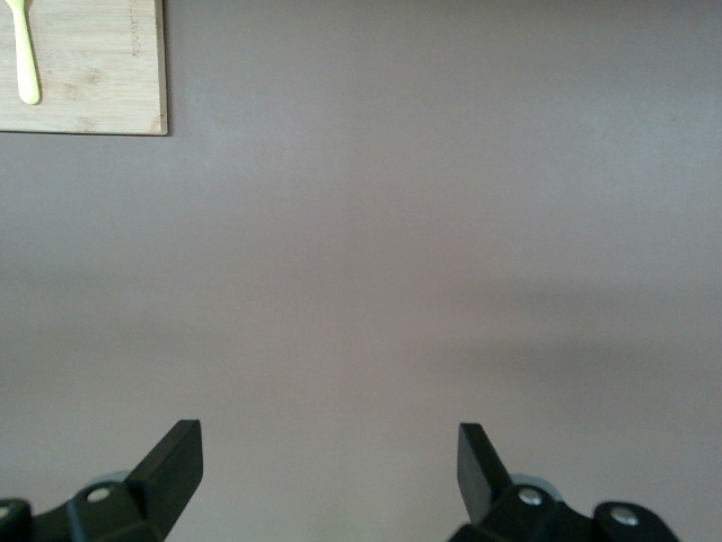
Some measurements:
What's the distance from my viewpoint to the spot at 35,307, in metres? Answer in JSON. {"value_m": 0.599}
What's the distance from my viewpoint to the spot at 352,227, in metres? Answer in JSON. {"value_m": 0.554}
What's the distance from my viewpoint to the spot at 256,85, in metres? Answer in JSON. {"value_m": 0.526}
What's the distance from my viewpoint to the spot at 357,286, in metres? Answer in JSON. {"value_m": 0.570}
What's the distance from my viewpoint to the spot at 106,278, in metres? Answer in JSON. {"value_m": 0.585}
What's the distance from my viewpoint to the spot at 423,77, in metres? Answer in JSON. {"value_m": 0.515}
